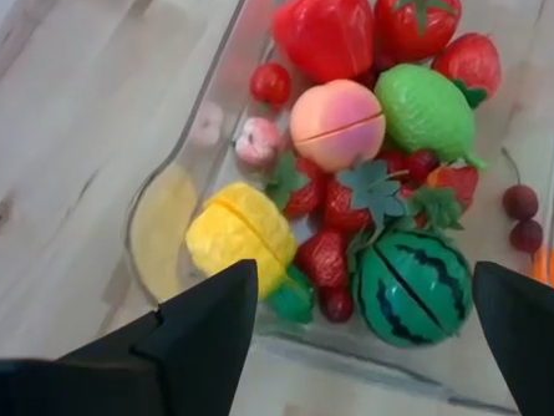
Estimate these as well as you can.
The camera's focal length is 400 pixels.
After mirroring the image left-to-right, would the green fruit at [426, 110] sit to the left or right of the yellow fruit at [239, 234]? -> left
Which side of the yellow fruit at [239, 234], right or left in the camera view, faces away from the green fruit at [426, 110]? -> left
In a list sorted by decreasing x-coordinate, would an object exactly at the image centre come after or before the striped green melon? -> after
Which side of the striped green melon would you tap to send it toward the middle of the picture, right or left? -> right
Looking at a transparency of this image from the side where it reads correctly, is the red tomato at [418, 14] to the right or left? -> right
